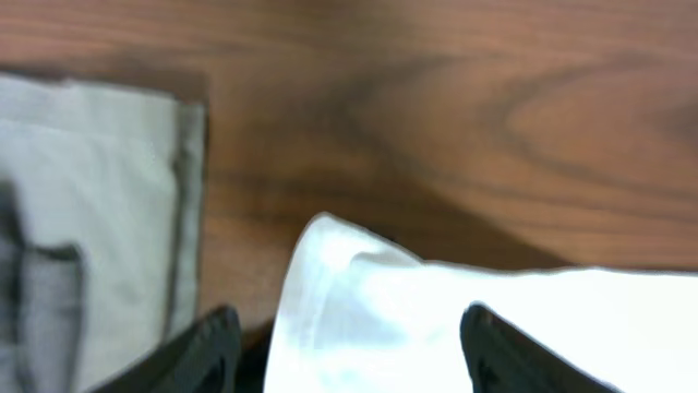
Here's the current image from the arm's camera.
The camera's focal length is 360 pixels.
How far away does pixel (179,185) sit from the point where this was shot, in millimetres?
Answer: Around 153 millimetres
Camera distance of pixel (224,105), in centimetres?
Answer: Around 18.0 centimetres
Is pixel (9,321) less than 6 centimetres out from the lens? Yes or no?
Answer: No
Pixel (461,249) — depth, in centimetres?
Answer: Around 18.2 centimetres
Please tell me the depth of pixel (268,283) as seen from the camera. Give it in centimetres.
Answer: Around 17.5 centimetres
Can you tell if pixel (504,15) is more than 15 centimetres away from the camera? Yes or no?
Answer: Yes
